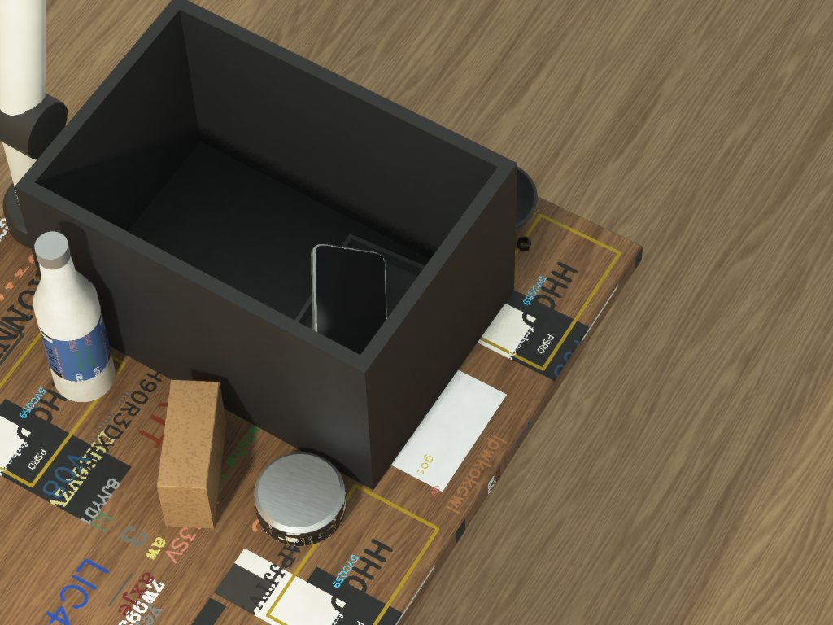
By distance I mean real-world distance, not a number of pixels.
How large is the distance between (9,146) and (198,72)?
0.674 ft

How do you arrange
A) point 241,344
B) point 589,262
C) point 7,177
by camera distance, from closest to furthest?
point 241,344 < point 589,262 < point 7,177

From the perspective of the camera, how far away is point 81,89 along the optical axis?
3.72 meters

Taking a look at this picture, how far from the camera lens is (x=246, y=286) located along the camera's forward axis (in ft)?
8.33

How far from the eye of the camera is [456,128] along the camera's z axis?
367.4 centimetres

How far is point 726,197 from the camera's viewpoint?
11.821 ft

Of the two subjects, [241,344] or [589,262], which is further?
[589,262]

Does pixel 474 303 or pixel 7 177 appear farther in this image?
pixel 7 177

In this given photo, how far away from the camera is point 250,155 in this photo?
259.5 centimetres

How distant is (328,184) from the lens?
2551 millimetres

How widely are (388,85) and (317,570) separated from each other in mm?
1455

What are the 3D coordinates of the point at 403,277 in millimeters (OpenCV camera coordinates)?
(-13, -34, 2538)

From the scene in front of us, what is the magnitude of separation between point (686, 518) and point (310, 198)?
957 millimetres

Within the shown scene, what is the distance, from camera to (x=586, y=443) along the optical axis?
3401 mm

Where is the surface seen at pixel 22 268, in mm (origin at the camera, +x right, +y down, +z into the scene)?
(-393, -43, 2559)

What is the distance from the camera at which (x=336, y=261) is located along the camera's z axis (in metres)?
2.47

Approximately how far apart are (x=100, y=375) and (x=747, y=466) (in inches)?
47.01
